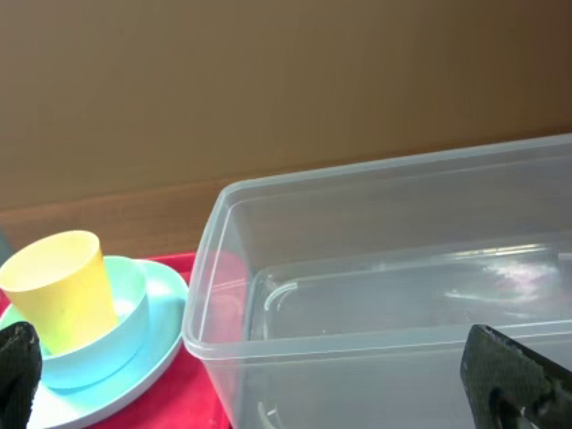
The correct sideways move for the gripper to avoid the light blue plate near x=72, y=407 is to the right.
To avoid the light blue bowl near x=75, y=368, the gripper should sidestep right.
